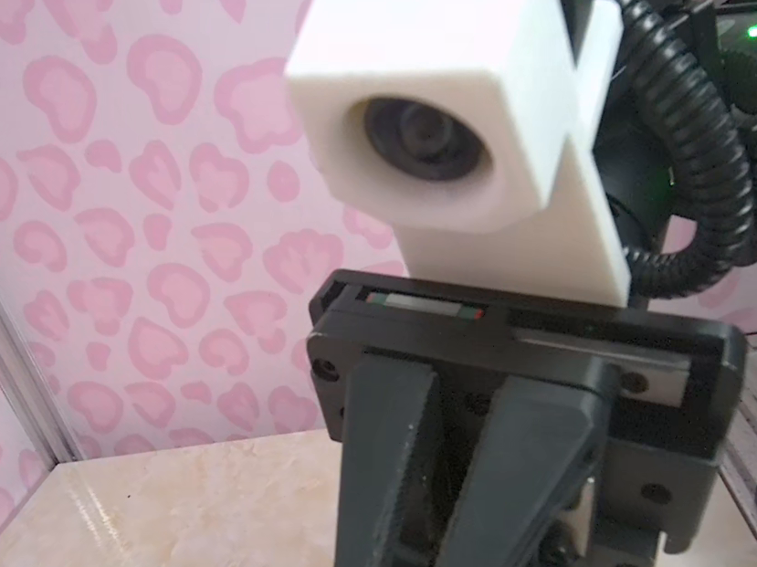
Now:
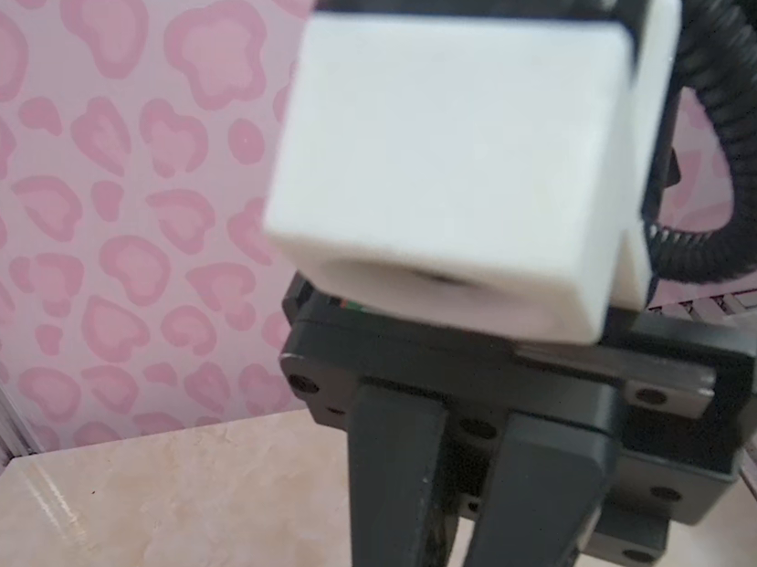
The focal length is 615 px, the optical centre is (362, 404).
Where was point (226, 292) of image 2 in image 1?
[260, 318]
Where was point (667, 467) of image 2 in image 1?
moved
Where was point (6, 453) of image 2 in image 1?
[52, 459]
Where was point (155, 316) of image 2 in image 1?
[194, 337]
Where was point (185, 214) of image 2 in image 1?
[226, 245]
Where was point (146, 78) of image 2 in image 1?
[197, 124]
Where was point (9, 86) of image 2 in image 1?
[78, 129]
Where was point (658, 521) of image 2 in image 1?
moved
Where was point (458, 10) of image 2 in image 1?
moved
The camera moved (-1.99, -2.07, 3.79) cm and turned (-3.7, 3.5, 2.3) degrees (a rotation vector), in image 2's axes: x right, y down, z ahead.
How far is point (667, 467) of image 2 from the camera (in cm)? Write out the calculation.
Match in image 1: it moved, so can't triangulate
Estimated depth ~ 13.2 cm
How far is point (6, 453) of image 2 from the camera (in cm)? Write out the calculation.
Match in image 1: (52, 459)
Lens distortion: small
With the camera's turn undone = (52, 459) rotated by (3.7, -3.5, -2.3) degrees = (7, 434)
Shift in y = 434 - 453 = -19 px
Pixels from centre = 434 - 404 = 30 px
Depth = (focal length * move down - pixels from centre * move ahead) / shift = (615 * (-2.07) - 30 * 3.79) / (-19) = (-1273.05 - 113.7) / (-19) = -1386.75 / (-19) = 73.0 cm
